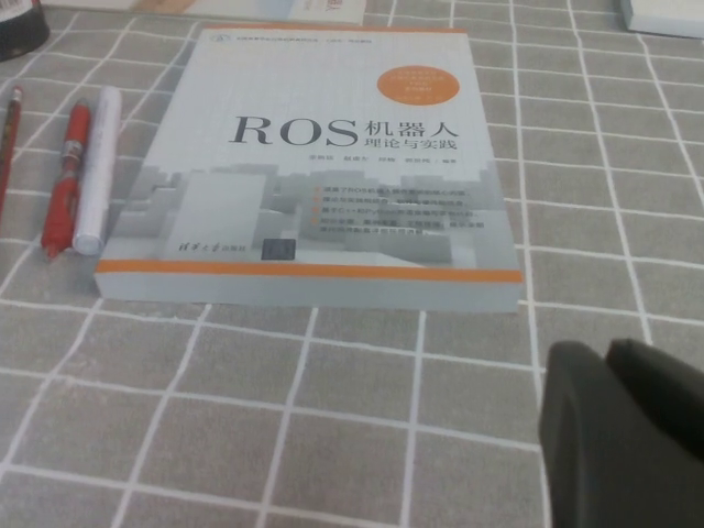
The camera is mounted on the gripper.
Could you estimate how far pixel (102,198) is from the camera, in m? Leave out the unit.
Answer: 0.339
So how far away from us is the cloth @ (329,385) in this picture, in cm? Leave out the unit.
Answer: 26.7
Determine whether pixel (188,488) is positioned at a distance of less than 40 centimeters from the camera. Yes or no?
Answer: yes
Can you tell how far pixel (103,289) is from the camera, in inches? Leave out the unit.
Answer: 11.8
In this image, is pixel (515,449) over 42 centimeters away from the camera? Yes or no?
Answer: no
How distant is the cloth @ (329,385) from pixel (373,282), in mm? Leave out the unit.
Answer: 51
